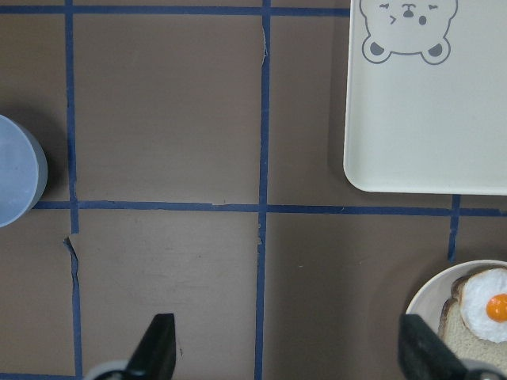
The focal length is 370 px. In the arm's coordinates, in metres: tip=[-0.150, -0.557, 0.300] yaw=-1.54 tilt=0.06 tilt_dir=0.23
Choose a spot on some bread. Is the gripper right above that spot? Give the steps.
Bread: at (463, 343)
Where the gripper would land: (270, 223)
Offset right in the image: about 0.242 m
Offset up in the image: about -0.157 m
Image right, in the arm's axes = (cos(yaw), sin(yaw)) = (cos(-1.54), sin(-1.54)) = (0.031, -1.000)
Image up, in the arm's axes = (-sin(yaw), cos(yaw)) = (1.000, 0.031)
Move = offset right * image right + offset up * image up = 0.242 * (0.031, -1.000) + (-0.157) * (1.000, 0.031) = (-0.149, -0.247) m
New position = tip + move = (-0.150, -0.557) + (-0.149, -0.247) = (-0.299, -0.804) m
Length of the move = sqrt((-0.149)^2 + (-0.247)^2) = 0.288 m
Lined up (within 0.02 m)? 0.288 >= 0.02, so no
